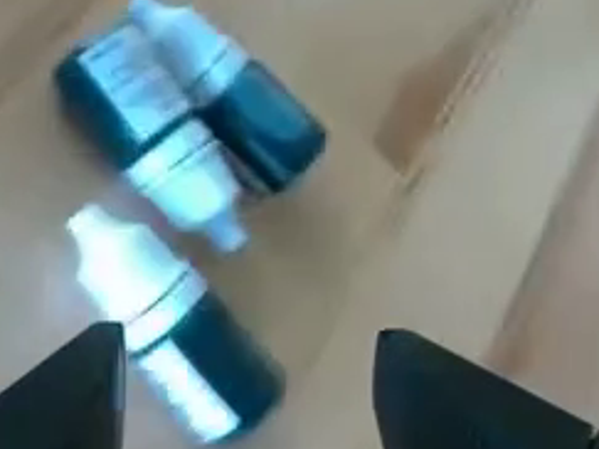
### the spot at (336, 356) vs the spot at (208, 415), which is further away
Tell me briefly.
the spot at (336, 356)

### the spot at (378, 6) vs the spot at (173, 331), which is further away
Tell me briefly.
the spot at (378, 6)

### Determine the distance from the spot at (378, 6) to the spot at (208, 415). Report lengths in cm. Tell me briefly.
About 12.8 centimeters, straight-line.

### What's the camera's distance to the spot at (77, 297)? Report lengths in cm. Tell me briefly.
It's 14.8 centimeters away.

### How far are the spot at (173, 331) and the spot at (77, 297) from each other? Report lengths in cm. Tell me briefly.
Close to 2.2 centimeters.

